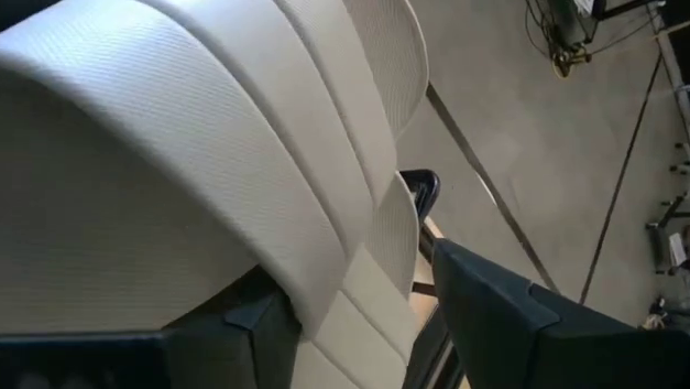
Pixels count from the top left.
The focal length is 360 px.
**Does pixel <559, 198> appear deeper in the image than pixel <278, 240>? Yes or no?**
Yes

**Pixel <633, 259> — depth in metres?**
Depth: 2.98m.

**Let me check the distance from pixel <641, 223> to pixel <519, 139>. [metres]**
Just about 1.87m.

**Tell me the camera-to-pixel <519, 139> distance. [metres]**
That's 2.22m.

